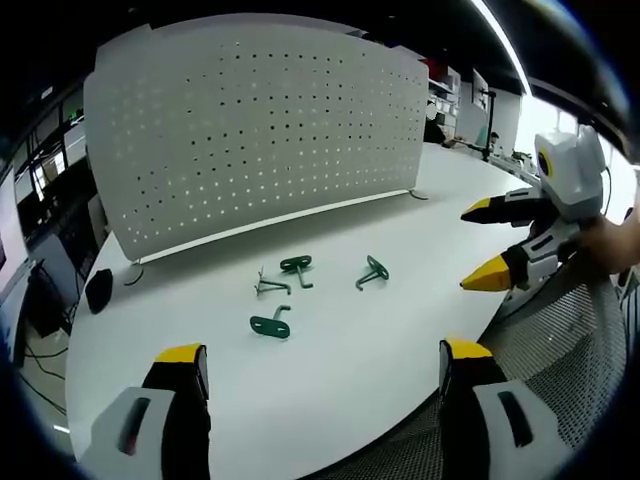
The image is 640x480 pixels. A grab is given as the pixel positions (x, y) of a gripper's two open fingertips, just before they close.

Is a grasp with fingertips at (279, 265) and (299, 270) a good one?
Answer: No

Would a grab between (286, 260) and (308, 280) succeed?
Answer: Yes

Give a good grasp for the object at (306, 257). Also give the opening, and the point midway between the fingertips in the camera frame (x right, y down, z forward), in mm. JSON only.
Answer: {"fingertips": [[287, 257], [317, 278]], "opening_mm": 62, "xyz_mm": [-28, 29, 295]}

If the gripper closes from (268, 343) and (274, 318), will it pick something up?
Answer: Yes

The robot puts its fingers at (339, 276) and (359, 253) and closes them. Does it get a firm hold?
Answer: No

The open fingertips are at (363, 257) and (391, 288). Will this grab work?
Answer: Yes

